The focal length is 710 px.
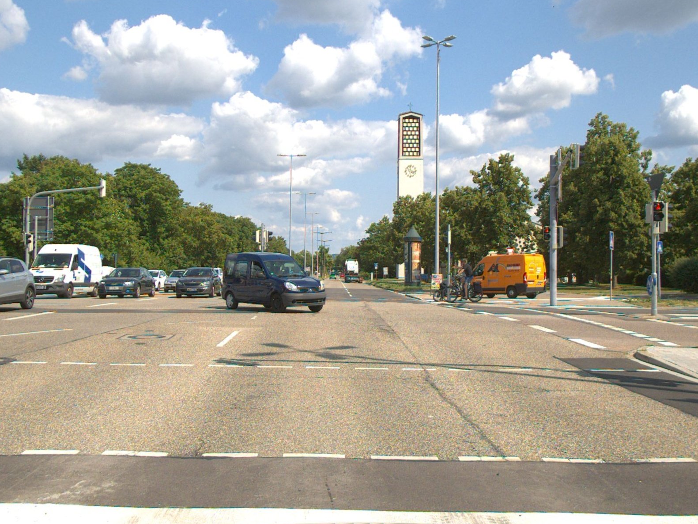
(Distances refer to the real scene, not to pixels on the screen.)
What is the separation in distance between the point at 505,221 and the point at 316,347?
4174cm

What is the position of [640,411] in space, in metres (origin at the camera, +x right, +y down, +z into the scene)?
(3.05, 1.49, 7.53)

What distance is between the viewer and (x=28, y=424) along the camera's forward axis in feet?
21.2

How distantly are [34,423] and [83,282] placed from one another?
3021 centimetres

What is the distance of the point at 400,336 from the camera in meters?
14.6

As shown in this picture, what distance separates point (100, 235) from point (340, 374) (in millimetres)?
73606

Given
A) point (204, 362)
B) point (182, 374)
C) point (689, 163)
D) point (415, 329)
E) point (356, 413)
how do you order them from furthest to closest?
1. point (689, 163)
2. point (415, 329)
3. point (204, 362)
4. point (182, 374)
5. point (356, 413)

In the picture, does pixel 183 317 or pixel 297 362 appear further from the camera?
pixel 183 317

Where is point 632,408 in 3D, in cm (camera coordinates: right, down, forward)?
(303, 149, 769)

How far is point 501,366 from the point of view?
10.6 m

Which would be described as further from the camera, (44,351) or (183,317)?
(183,317)

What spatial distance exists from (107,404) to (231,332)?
7.36m

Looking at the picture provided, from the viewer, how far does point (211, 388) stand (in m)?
8.41

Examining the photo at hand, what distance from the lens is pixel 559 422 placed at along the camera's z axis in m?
7.13

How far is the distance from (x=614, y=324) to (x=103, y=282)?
28336mm

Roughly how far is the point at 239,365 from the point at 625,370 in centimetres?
560

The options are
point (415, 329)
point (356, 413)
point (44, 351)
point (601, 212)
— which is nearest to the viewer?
point (356, 413)

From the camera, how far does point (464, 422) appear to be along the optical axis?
6918 millimetres

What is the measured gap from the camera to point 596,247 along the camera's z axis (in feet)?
181

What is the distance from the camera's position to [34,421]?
6603 mm

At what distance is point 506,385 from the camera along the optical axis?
9.08m

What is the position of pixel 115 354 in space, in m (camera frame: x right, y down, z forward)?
(-3.70, 1.40, 11.24)

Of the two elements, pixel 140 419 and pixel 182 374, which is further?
pixel 182 374
